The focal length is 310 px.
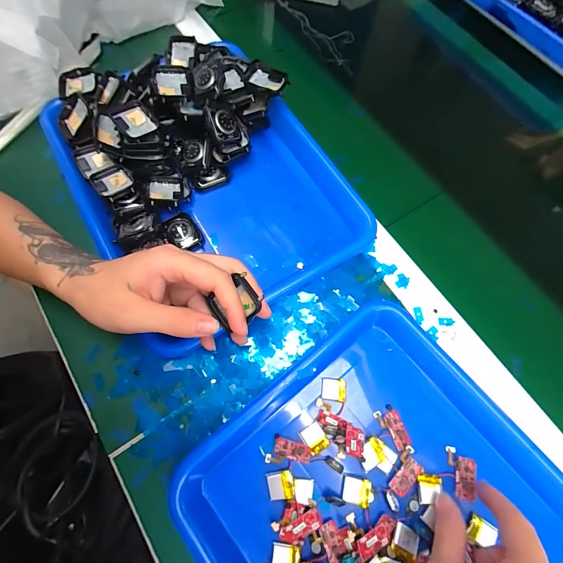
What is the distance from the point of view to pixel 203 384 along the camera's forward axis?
28.0 centimetres

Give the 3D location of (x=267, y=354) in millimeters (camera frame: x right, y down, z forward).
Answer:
(-13, 69, 288)

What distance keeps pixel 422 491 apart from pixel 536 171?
0.960m

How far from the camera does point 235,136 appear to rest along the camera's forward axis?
335mm

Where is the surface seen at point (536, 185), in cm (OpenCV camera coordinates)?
(69.9, -26.1, 83.4)

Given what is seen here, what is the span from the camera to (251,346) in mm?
288

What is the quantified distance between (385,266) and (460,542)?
0.736ft

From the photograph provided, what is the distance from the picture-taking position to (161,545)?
0.241m

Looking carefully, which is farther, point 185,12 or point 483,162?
point 483,162

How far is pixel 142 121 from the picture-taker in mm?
324

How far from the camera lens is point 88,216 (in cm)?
32.7

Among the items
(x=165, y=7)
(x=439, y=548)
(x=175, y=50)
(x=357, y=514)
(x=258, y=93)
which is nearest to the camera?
(x=439, y=548)

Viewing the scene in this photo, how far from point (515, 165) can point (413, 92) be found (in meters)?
0.596

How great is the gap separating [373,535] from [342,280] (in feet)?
0.695

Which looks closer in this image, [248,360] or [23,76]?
[248,360]

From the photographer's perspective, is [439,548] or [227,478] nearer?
[439,548]

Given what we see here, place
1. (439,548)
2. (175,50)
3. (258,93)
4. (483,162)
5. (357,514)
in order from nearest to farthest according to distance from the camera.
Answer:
(439,548)
(357,514)
(258,93)
(175,50)
(483,162)

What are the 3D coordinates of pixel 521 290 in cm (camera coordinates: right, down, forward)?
(27.9, 1.1, 35.4)

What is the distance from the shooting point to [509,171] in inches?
36.38

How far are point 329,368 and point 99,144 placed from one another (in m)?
0.323

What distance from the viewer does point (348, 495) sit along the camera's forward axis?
24.6 cm

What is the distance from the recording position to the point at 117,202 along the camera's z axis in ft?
1.008

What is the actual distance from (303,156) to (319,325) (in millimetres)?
191
